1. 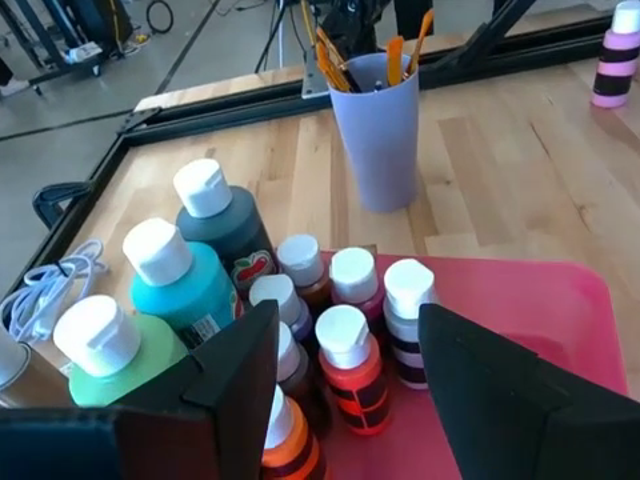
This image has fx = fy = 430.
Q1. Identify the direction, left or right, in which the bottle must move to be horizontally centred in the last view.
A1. right

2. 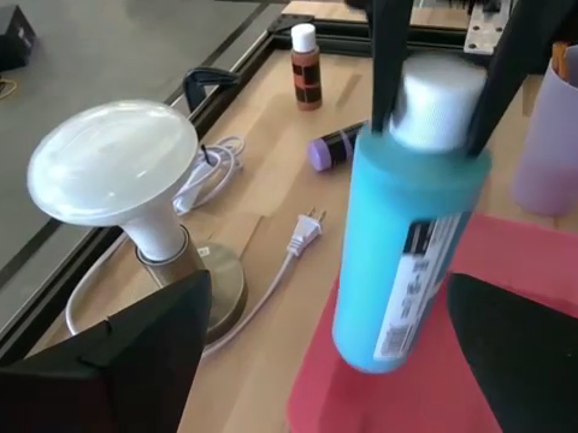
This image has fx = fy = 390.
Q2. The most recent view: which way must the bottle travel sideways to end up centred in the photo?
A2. left

